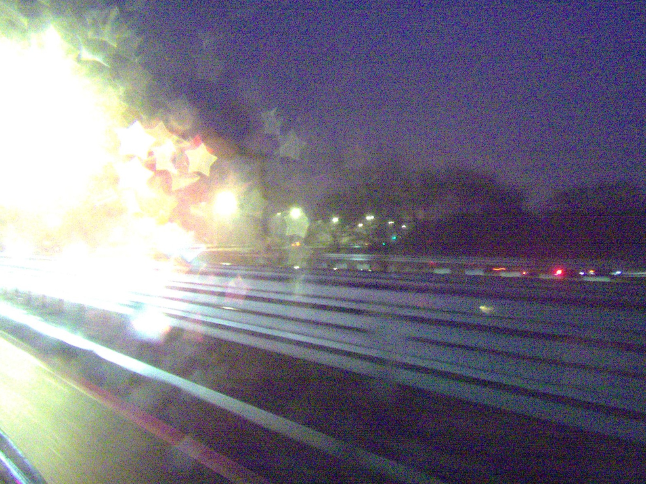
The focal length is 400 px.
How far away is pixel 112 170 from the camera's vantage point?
18.7 m

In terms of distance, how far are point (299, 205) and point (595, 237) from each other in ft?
130

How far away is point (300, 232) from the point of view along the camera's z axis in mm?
42642

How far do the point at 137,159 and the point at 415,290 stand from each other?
1493 cm

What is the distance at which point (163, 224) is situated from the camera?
40802mm

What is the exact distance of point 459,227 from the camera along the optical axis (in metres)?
31.4

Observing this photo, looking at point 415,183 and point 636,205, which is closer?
point 415,183

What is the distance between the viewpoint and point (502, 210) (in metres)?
30.7

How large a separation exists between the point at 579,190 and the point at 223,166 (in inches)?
1894

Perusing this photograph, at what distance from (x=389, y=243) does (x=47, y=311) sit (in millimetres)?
25339

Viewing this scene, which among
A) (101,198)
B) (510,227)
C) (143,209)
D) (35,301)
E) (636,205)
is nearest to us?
(35,301)

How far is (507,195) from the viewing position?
96.2ft

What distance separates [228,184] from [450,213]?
65.2 feet

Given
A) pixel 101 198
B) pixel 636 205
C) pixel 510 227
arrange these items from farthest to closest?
pixel 101 198 → pixel 636 205 → pixel 510 227

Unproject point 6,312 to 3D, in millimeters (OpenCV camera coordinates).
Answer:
(-6632, 1438, 8366)

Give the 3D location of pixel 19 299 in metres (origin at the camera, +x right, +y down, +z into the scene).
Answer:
(-7.17, 1.31, 9.46)

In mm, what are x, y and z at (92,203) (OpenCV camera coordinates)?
(-44735, -7191, 77642)

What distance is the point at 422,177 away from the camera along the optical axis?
29551 millimetres

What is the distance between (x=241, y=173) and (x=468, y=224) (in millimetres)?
19161

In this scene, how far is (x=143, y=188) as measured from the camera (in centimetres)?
3985

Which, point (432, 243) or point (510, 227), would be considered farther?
point (432, 243)

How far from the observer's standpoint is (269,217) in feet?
85.6

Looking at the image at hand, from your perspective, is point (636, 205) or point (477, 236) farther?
point (636, 205)
